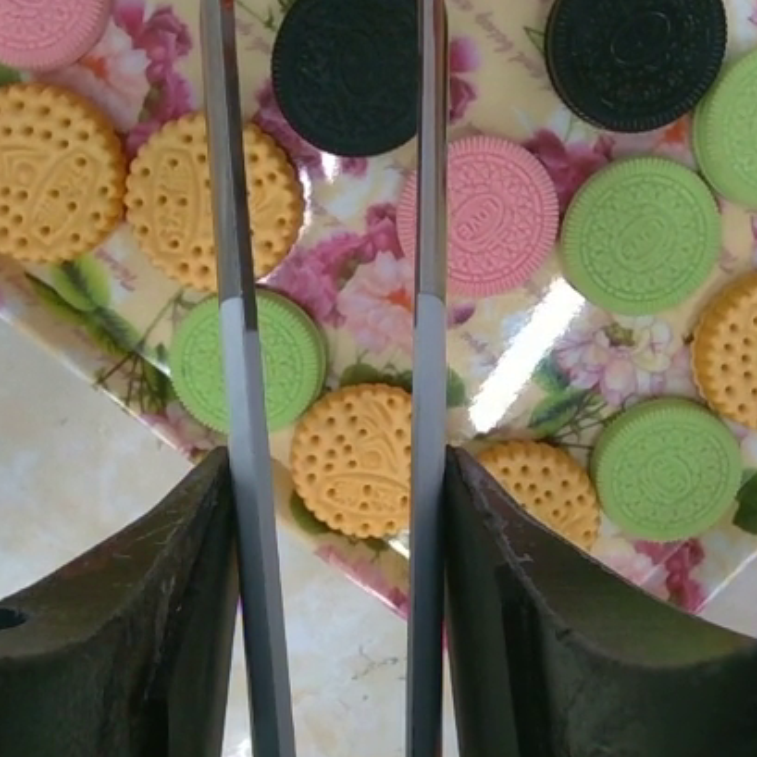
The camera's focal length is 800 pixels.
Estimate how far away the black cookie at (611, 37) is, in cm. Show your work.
True size: about 4.6 cm
Endpoints: (546, 37), (724, 37)
Size in pixels = 724 - 546 = 178 px
Depth = focal length * true size / size in pixels = 800 * 4.6 / 178 = 20.7 cm
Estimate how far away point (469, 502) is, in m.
0.113
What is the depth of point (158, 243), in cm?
22.0
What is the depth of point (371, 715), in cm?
27.6
